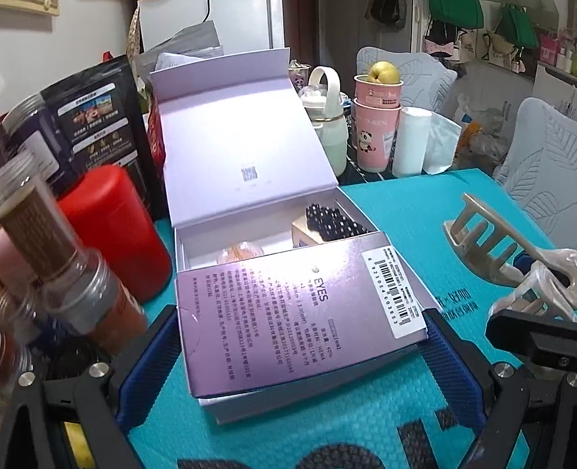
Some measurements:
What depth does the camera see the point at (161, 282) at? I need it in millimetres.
333mm
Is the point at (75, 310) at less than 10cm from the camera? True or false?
False
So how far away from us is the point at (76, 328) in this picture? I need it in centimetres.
20.8cm
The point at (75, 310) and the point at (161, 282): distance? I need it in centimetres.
13.5cm
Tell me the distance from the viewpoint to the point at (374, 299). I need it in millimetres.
104mm
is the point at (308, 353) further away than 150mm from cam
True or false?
False
